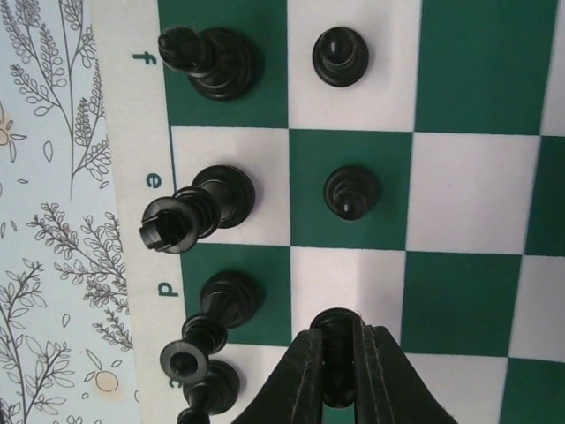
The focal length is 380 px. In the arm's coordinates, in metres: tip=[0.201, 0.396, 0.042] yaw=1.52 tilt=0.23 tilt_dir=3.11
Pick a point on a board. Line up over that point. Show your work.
Board: at (521, 115)
Spot straight below the gripper: (344, 350)
Gap right in the image ≈ 0.051 m
Gap up in the image ≈ 0.059 m
Image right, in the arm's axes = (cos(yaw), sin(yaw)) = (cos(1.52), sin(1.52)) = (0.051, 0.999)
Image up, in the arm's axes = (-sin(yaw), cos(yaw)) = (-0.999, 0.051)
Move = gap right · image right + gap up · image up = 0.051 · (0.051, 0.999) + 0.059 · (-0.999, 0.051) = (-0.056, 0.054) m
Goal = tip + move = (0.201, 0.396) + (-0.056, 0.054) = (0.145, 0.450) m
Distance to move = √((-0.056)² + 0.054²) = 0.078 m
Already lined up (within 0.02 m)? 0.078 ≥ 0.02, so no
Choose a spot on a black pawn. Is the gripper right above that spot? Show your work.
Black pawn: at (339, 52)
Spot straight below the gripper: (344, 350)
Gap right in the image ≈ -0.001 m
Gap up in the image ≈ 0.072 m
Image right, in the arm's axes = (cos(yaw), sin(yaw)) = (cos(1.52), sin(1.52)) = (0.051, 0.999)
Image up, in the arm's axes = (-sin(yaw), cos(yaw)) = (-0.999, 0.051)
Move = gap right · image right + gap up · image up = -0.001 · (0.051, 0.999) + 0.072 · (-0.999, 0.051) = (-0.072, 0.003) m
Goal = tip + move = (0.201, 0.396) + (-0.072, 0.003) = (0.129, 0.399) m
Distance to move = √((-0.072)² + 0.003²) = 0.072 m
Lined up (within 0.02 m)? 0.072 ≥ 0.02, so no
